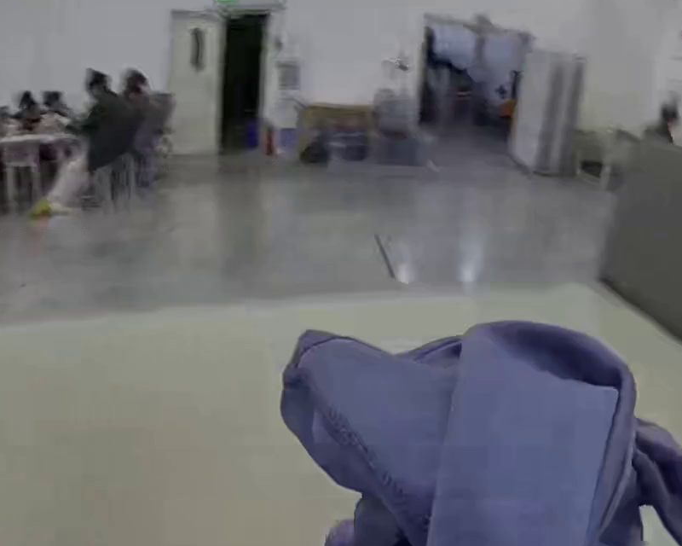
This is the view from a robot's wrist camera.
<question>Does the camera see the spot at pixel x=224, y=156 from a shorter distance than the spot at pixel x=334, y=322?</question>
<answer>no</answer>
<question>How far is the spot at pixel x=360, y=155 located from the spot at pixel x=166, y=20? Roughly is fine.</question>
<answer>around 3.4 m</answer>
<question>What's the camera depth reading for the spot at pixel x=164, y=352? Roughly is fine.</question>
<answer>around 1.1 m</answer>
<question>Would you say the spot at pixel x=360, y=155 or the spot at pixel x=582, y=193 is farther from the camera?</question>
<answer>the spot at pixel x=360, y=155</answer>
